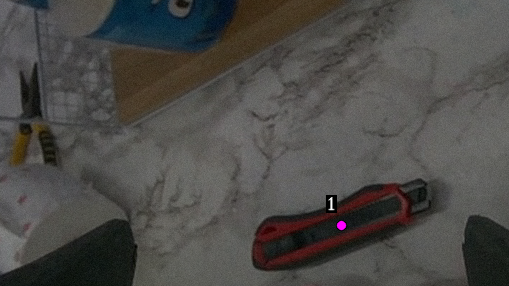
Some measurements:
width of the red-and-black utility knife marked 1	0.032 metres
